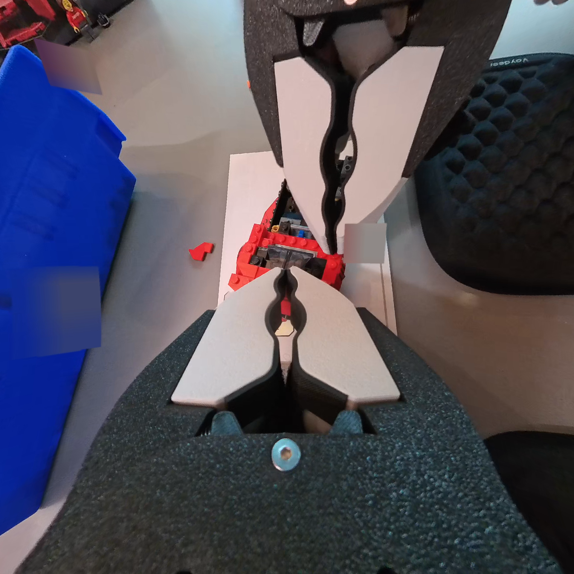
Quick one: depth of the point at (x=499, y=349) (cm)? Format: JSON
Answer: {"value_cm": 14.4}
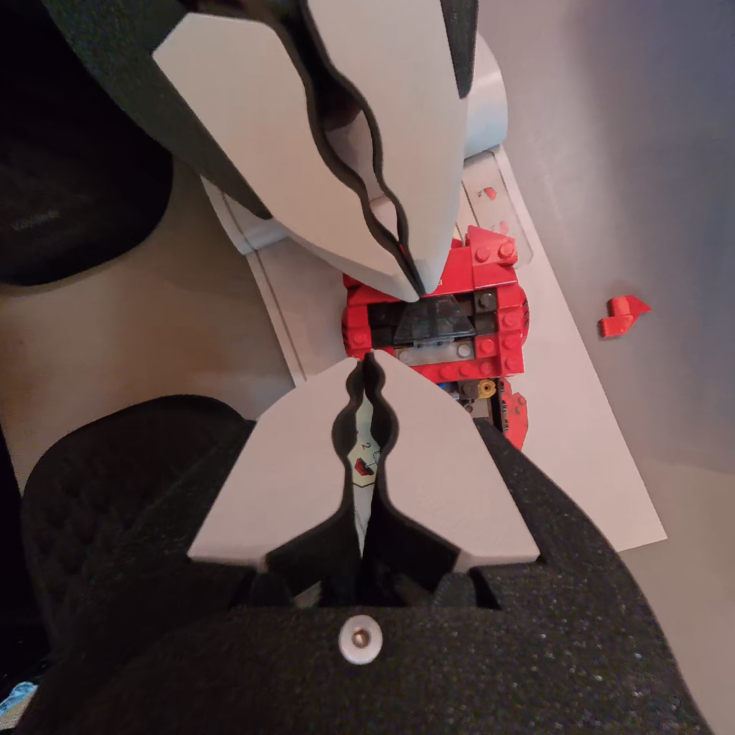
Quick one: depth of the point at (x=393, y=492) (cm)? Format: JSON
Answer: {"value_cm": 7.4}
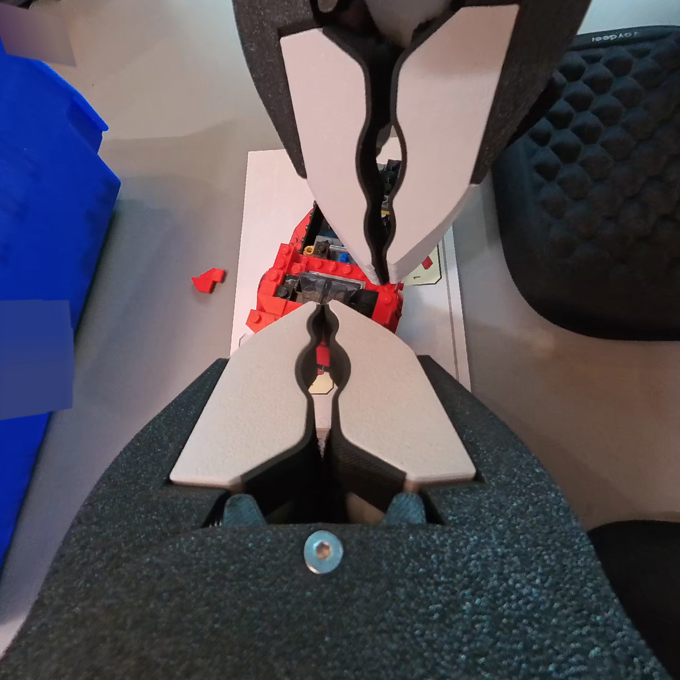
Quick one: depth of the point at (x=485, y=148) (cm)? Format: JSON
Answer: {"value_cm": 9.4}
